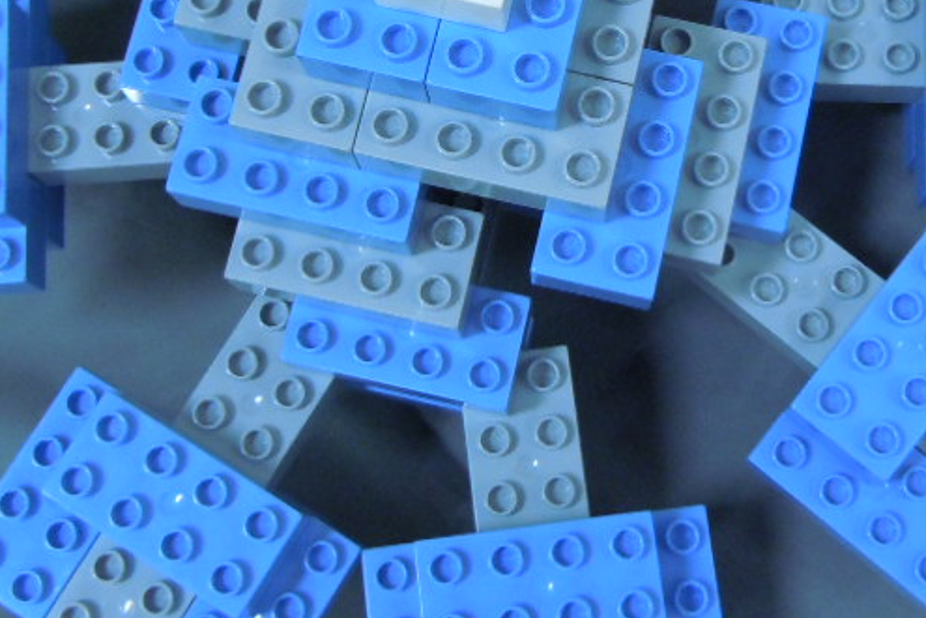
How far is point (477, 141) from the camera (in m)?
0.40
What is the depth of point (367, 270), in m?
0.44
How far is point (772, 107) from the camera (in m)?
0.46
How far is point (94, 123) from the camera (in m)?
0.48
